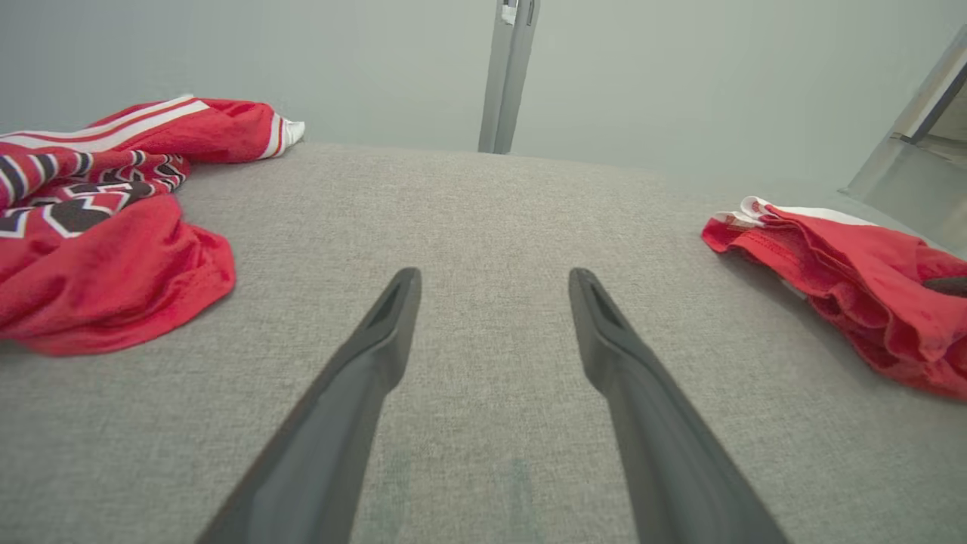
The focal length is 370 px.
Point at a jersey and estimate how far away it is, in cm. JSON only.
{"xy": [97, 226], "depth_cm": 17.1}
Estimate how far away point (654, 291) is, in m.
0.24
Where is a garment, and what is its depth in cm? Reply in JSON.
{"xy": [846, 272], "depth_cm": 21.9}
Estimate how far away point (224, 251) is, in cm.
21.2
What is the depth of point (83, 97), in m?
0.56
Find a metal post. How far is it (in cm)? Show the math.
Position in the image: (508, 75)
Opposite edges: (487, 73), (525, 78)
Size in pixels = √((525 - 487)² + (78 - 73)²) = 38 px
Actual size ≈ 7.2 cm
Distance from the camera = focal length × actual size / size in pixels = 370 × 7.2 / 38 = 70.1 cm
